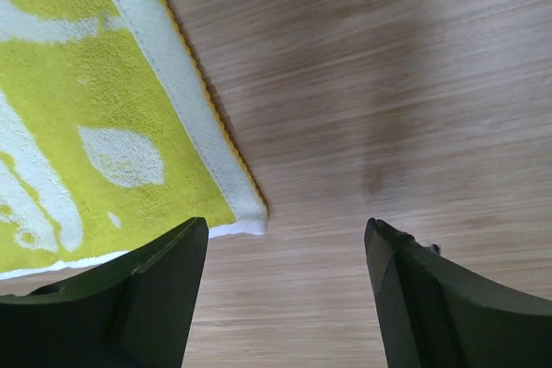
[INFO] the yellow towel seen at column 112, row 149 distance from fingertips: 0.084 metres
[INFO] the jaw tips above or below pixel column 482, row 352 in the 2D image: above
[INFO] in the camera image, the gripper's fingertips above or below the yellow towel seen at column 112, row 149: below
